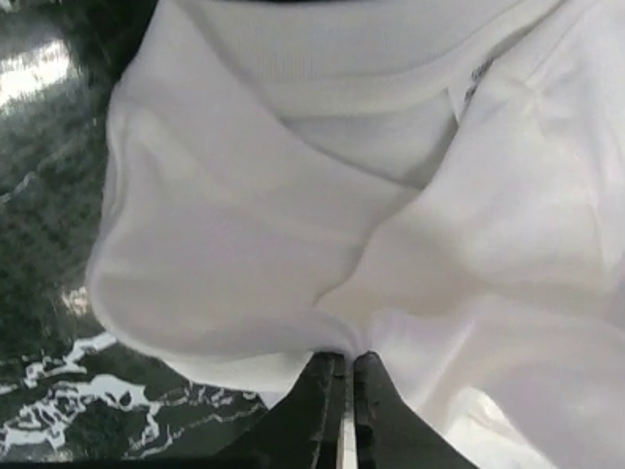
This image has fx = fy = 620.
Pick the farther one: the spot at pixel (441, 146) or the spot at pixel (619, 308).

spot at pixel (619, 308)

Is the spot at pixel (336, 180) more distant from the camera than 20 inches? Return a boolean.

false

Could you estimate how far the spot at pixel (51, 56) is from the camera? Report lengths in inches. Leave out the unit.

5.9

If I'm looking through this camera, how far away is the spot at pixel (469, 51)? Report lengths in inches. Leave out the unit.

6.8

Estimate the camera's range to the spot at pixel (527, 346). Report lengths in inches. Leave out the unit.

8.4

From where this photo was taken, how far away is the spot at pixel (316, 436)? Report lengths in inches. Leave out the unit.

3.4

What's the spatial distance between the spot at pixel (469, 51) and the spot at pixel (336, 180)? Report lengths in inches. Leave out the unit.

2.1

